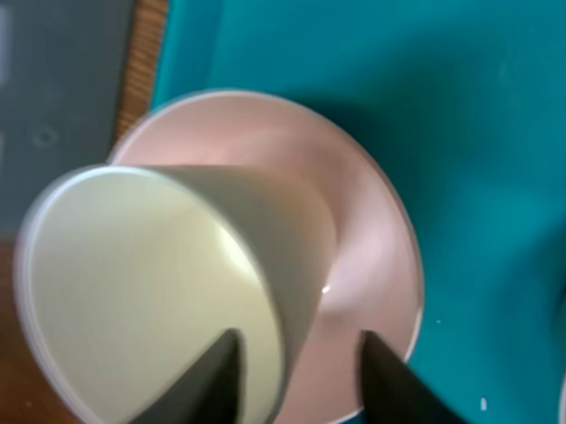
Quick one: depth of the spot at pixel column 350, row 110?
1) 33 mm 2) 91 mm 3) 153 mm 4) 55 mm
3
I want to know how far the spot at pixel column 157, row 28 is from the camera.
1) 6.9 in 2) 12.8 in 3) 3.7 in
1
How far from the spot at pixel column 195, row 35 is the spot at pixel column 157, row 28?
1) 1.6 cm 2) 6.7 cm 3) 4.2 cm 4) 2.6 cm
4
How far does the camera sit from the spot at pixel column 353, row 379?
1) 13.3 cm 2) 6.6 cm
1
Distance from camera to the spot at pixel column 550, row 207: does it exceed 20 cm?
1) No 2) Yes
1
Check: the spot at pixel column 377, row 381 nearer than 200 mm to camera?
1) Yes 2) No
1
